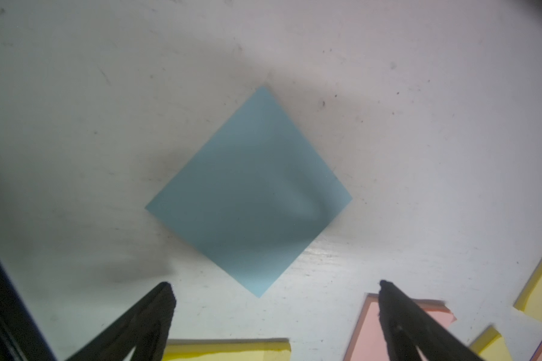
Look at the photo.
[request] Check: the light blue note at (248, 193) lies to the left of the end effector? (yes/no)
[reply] Yes.
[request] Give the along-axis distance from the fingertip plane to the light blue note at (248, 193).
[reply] 0.031m.
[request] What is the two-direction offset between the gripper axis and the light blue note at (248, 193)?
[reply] Left: 0.017m, up: 0.032m.
